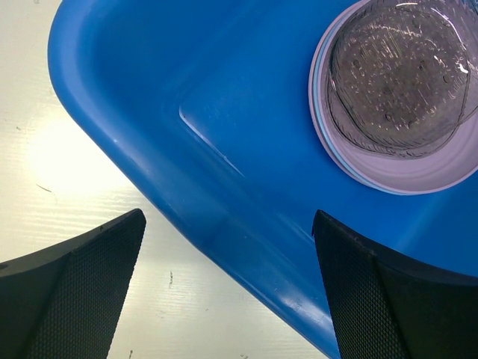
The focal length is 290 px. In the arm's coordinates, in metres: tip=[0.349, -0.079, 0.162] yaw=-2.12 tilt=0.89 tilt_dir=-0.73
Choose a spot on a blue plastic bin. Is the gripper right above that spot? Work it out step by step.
Blue plastic bin: pixel (188, 89)
Spot straight below the gripper: (224, 213)
Offset right in the picture ≈ -0.015 m
Offset up in the picture ≈ 0.105 m
Picture right, in the arm's axes = (cos(yaw), sin(yaw)) = (cos(-2.12), sin(-2.12)) = (-0.522, -0.853)
Picture up, in the arm's axes = (-sin(yaw), cos(yaw)) = (0.853, -0.522)
Move = offset right × picture right + offset up × picture up = -0.015 × (-0.522, -0.853) + 0.105 × (0.853, -0.522) = (0.097, -0.042) m
New position = tip + move = (0.349, -0.079) + (0.097, -0.042) = (0.446, -0.121) m
Distance to move = √(0.097² + (-0.042)²) = 0.106 m
Lined up (within 0.02 m)? 0.106 ≥ 0.02, so no
